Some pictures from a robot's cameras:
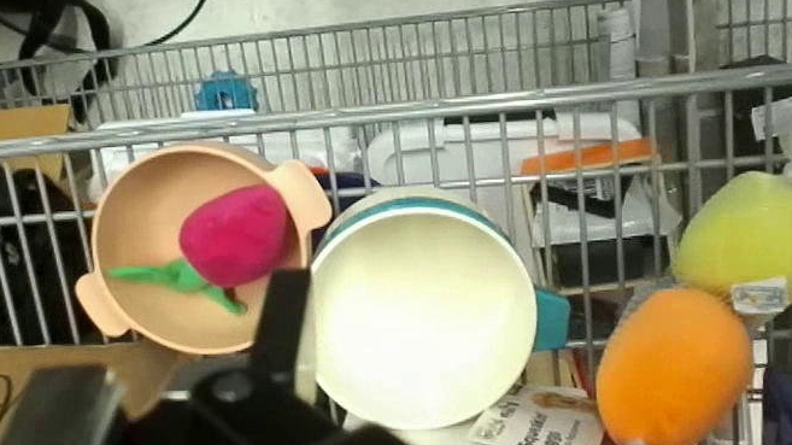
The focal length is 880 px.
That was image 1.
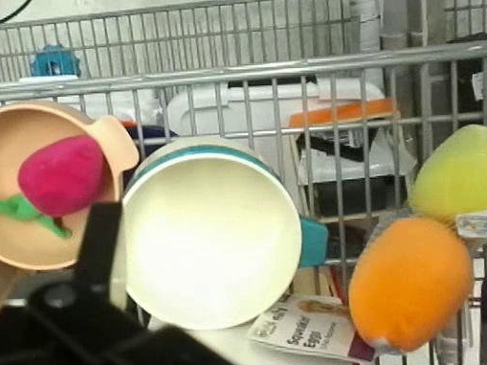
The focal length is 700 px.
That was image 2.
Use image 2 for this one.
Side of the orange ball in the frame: right.
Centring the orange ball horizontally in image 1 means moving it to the left.
